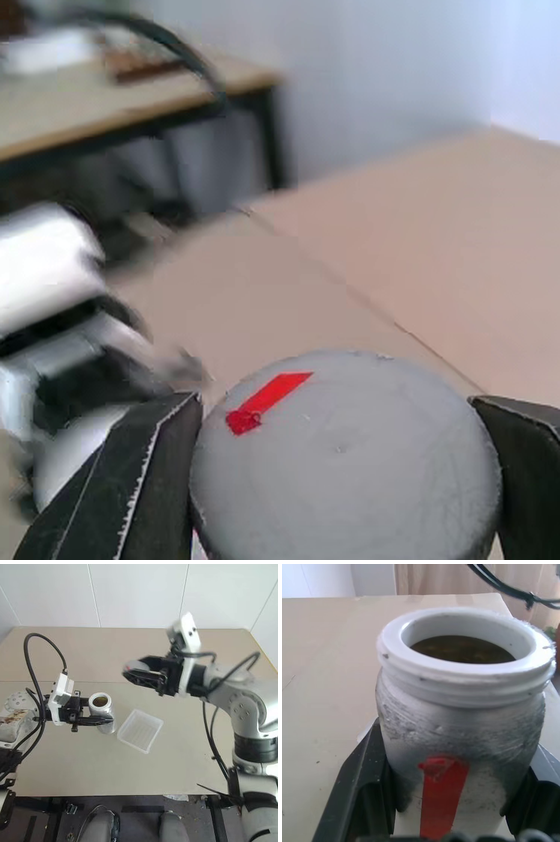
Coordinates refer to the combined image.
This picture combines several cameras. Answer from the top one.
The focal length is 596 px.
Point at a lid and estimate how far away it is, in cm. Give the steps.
Position in the image: (345, 509)
Opposite edges: (191, 494), (500, 494)
Apparent size = 500 − 191 = 309 px
Real size ≈ 4.4 cm
Depth = focal length × real size ÷ apparent size = 596 × 4.4 ÷ 309 = 8.5 cm
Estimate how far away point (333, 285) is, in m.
0.57
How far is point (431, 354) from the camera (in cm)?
47.1
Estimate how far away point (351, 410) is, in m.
0.10
